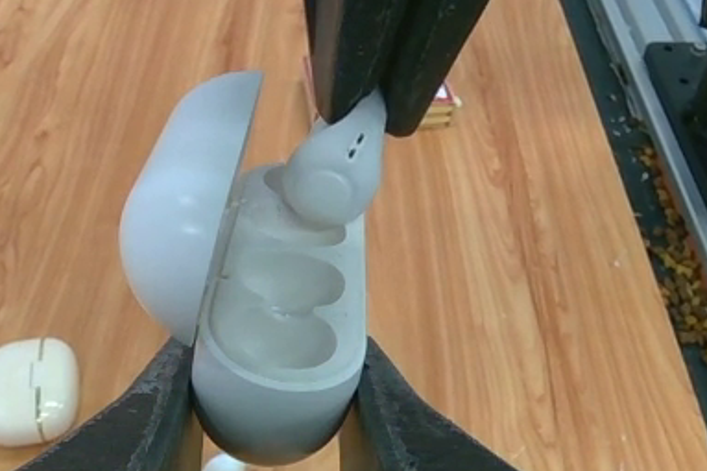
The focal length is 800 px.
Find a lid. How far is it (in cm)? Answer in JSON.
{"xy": [179, 196], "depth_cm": 10.7}
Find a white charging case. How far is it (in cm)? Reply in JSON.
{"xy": [244, 279], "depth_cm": 12.2}
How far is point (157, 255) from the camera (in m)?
0.10
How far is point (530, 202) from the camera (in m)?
0.47
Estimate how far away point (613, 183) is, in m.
0.48
